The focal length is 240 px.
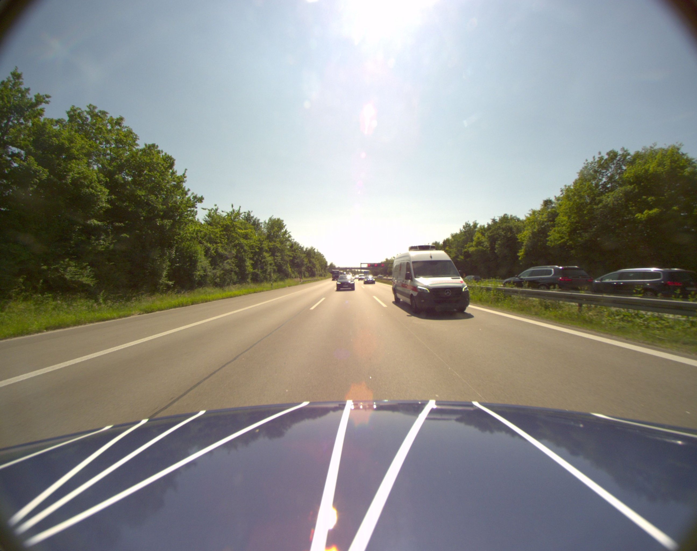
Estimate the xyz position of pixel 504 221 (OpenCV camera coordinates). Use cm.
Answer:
(3072, -1116, 4861)

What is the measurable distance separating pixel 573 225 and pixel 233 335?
40.7 metres

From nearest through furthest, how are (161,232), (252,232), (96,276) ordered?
1. (96,276)
2. (161,232)
3. (252,232)

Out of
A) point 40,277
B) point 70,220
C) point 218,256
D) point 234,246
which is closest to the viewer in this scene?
point 40,277

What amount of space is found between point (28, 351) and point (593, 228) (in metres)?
46.8

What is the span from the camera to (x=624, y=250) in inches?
1043

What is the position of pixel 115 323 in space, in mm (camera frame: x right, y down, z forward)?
(-10071, 1939, 10521)

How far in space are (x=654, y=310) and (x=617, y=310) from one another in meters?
0.76

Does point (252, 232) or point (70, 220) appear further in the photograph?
point (252, 232)

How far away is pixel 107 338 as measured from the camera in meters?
7.59

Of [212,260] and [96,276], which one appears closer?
[96,276]

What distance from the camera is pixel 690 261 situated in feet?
69.0

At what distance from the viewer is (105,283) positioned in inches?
560

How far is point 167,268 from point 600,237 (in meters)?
47.1

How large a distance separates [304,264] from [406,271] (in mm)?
64971

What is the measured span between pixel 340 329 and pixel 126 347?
566 cm

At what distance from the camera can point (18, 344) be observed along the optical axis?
7261mm

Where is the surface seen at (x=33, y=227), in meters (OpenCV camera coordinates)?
(-14.39, -2.30, 11.13)

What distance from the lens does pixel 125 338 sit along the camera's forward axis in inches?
295

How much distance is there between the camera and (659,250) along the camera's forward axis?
2344 centimetres

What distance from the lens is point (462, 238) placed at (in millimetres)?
64008

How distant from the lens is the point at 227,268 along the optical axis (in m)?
27.5

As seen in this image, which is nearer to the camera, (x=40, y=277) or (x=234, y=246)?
(x=40, y=277)
